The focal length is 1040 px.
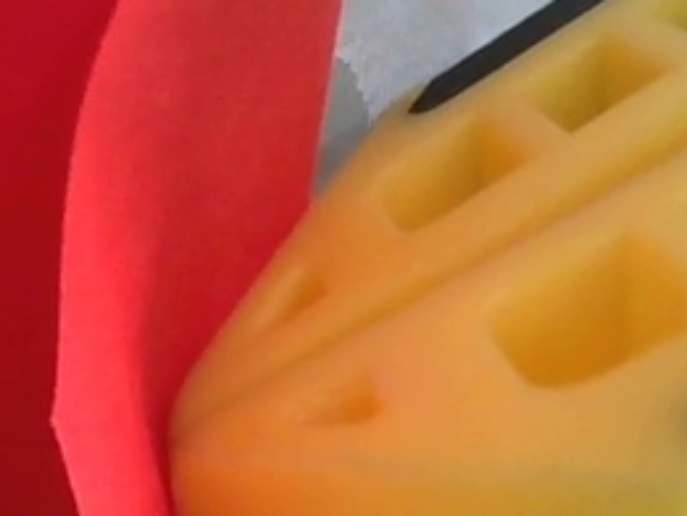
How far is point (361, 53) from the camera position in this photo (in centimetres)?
11.2

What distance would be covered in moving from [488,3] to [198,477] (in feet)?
0.273

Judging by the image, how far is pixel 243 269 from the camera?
0.079 m

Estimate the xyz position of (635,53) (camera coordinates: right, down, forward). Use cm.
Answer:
(2.1, -1.4, 8.0)

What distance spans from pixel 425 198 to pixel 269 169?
0.042 feet

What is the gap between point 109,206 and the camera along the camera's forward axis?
64mm

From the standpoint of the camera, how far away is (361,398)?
61 mm

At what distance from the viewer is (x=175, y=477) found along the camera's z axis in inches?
2.70

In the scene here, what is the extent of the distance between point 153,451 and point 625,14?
0.162 feet

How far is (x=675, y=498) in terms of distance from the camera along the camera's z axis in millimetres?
45

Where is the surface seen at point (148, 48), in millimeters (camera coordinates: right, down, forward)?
(-13, -14, 69)

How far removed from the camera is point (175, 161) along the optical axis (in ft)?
0.231

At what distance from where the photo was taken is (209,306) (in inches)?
2.97

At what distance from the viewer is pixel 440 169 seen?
0.084m

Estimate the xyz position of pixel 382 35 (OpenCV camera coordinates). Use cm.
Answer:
(0.4, -2.3, 11.5)

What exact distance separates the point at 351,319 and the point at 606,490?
0.088ft
